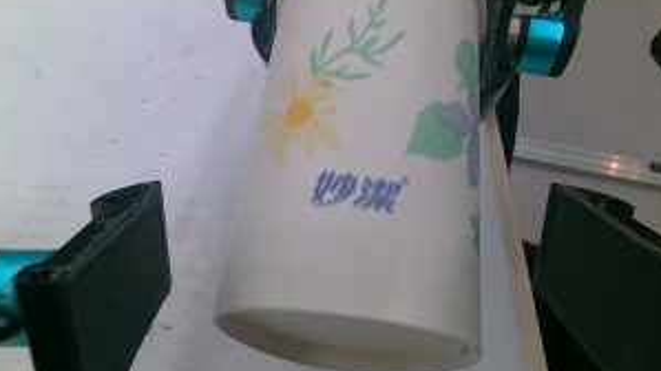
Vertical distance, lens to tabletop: 0.189 m.
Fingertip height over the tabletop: 0.103 m.
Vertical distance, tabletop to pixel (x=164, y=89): 0.000 m.
